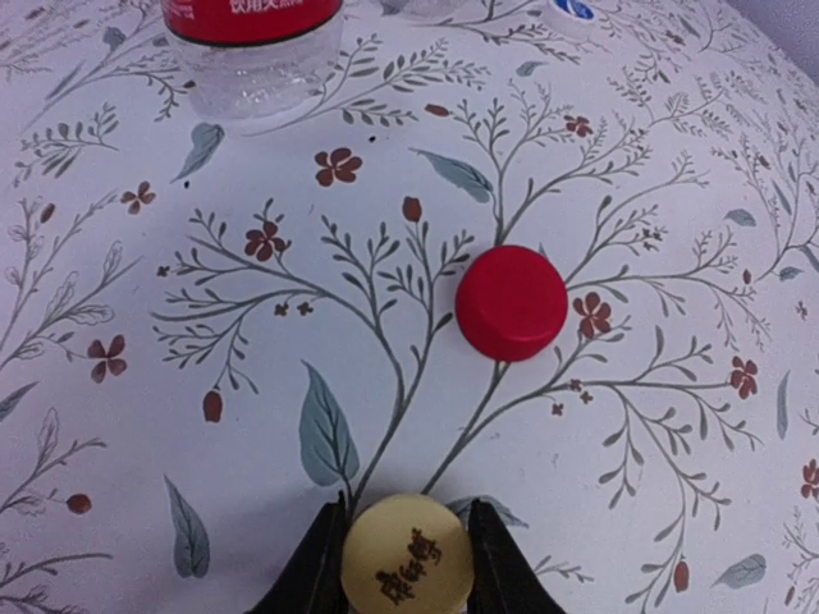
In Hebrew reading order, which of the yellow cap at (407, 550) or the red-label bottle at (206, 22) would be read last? the red-label bottle
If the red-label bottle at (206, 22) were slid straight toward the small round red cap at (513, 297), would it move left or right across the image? right
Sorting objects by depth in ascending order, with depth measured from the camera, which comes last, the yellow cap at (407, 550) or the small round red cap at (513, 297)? the small round red cap
